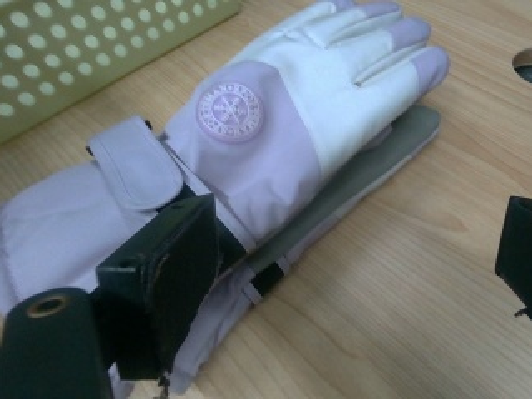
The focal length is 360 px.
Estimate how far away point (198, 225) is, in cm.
8.4
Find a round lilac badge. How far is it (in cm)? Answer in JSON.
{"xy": [230, 112], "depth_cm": 15.8}
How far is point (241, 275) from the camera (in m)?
0.17
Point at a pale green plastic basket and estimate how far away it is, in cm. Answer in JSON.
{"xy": [54, 47], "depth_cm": 24.9}
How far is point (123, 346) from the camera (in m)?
0.07
